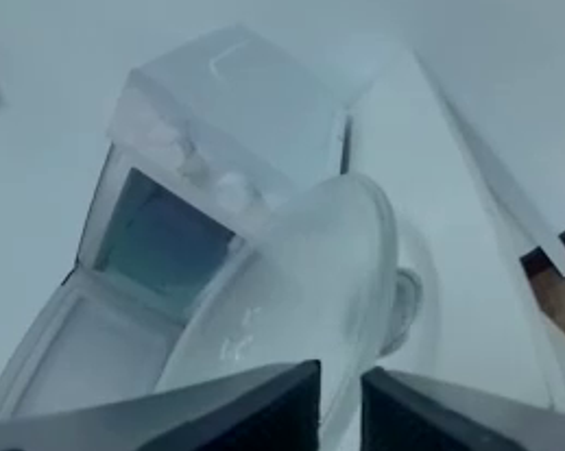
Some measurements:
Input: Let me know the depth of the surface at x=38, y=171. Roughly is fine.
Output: 853 millimeters.
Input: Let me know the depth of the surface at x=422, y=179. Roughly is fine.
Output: 264 millimeters.
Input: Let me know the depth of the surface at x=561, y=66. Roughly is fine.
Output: 447 millimeters.
